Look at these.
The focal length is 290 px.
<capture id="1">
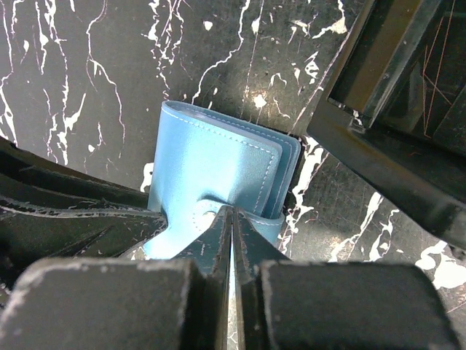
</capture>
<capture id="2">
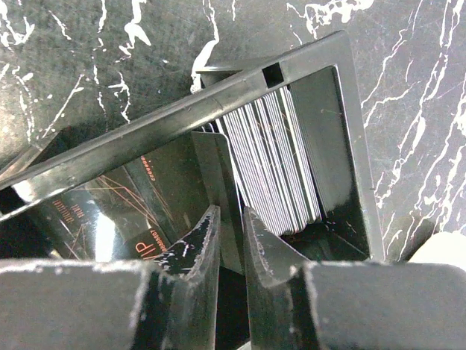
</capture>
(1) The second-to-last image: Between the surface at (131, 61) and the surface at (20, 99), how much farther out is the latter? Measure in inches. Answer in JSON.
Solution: {"estimate_in": 2.2}
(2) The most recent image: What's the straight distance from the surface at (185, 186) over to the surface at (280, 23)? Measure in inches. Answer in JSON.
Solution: {"estimate_in": 4.4}
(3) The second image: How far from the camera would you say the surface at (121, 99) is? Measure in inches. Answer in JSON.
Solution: {"estimate_in": 6.1}
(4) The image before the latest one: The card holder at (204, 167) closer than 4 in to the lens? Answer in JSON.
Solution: {"estimate": false}
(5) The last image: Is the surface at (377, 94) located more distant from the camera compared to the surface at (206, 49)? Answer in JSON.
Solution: {"estimate": true}
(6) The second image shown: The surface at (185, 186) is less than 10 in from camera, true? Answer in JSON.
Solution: {"estimate": true}
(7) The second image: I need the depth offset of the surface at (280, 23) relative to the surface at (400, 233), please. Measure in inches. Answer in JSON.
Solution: {"estimate_in": -4.2}
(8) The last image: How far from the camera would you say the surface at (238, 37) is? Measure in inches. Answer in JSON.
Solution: {"estimate_in": 6.6}
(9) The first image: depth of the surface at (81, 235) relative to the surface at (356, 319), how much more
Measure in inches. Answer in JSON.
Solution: {"estimate_in": 4.3}
